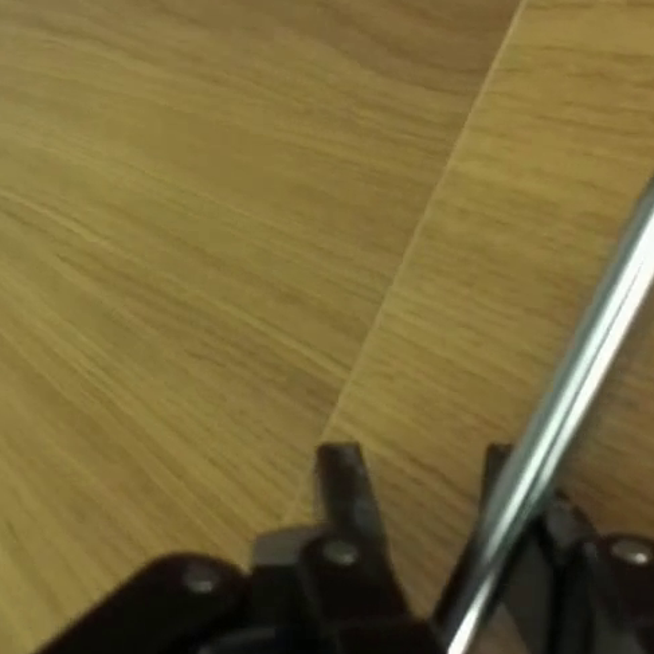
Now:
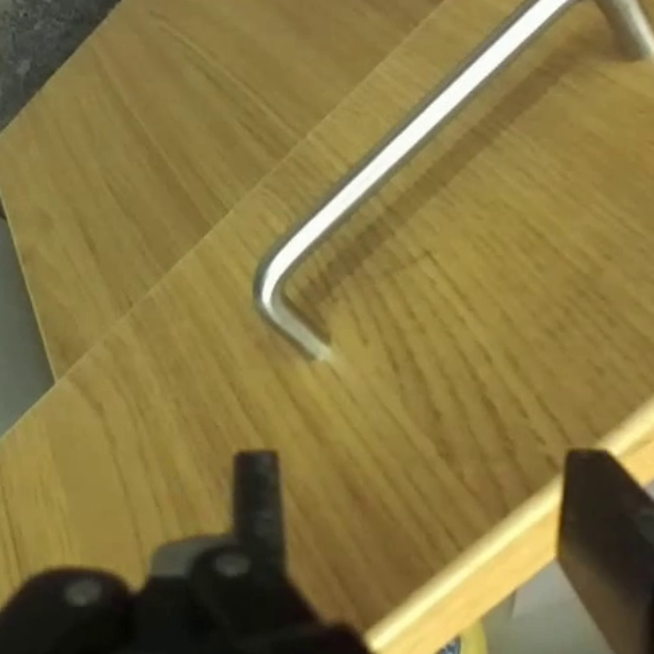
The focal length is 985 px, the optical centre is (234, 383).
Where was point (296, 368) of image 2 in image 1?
out of view
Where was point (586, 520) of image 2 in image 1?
on the gripper
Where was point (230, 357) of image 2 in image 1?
out of view
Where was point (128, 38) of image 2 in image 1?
out of view
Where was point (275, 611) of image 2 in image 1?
on the gripper
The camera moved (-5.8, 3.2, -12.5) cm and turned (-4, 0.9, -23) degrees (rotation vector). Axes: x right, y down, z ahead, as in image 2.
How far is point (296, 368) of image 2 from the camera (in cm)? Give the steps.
Match in image 1: out of view, so can't triangulate
Depth by eye ≈ 24.4 cm
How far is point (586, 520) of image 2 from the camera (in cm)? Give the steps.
Match in image 1: it moves with the camera, so can't triangulate
Depth by eye ≈ 15.5 cm
